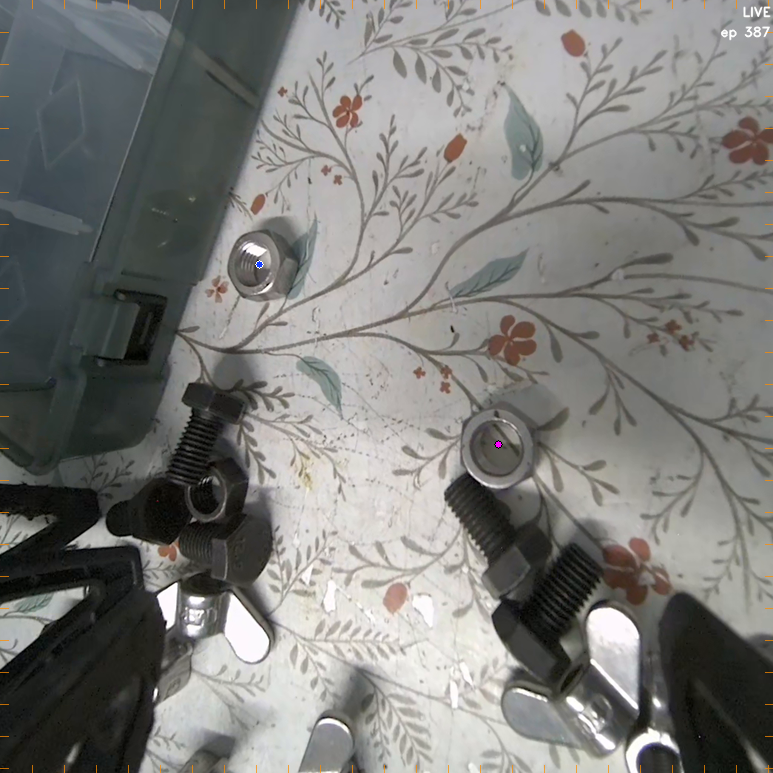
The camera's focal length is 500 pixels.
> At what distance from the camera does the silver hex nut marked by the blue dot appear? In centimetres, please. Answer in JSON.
{"estimate_cm": 20.4}
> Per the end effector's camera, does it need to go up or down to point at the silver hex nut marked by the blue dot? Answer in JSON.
{"estimate": "up"}
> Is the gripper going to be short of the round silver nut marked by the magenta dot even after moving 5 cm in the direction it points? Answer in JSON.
{"estimate": true}
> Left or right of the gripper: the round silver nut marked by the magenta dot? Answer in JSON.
{"estimate": "right"}
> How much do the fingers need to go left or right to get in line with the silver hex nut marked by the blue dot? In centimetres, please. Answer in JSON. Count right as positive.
{"right_cm": -6.0}
